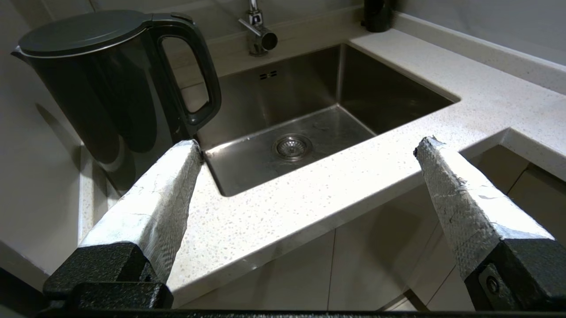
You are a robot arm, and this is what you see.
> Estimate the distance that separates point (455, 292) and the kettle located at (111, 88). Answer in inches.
About 37.7 in.
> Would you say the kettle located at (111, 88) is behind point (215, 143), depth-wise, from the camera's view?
Nope.
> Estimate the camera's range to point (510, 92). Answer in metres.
About 0.578 m.
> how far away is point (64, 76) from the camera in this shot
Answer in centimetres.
About 28.5 cm.
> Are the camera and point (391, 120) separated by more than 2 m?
Nope.
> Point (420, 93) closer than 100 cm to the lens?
Yep.
